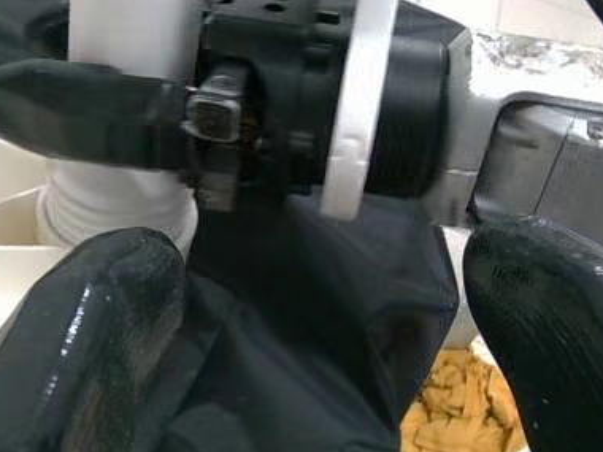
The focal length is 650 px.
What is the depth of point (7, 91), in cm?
15.7
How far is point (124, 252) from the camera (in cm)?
8.7
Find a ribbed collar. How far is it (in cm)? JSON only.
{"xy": [110, 203], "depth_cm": 18.2}
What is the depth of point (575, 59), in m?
0.171
